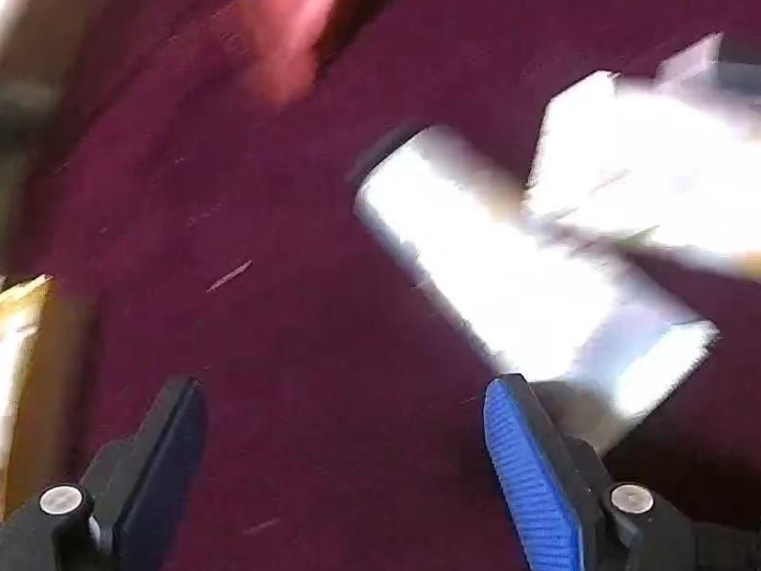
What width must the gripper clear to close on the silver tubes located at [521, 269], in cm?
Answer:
3.4 cm
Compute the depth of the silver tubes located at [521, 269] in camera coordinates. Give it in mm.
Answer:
136 mm
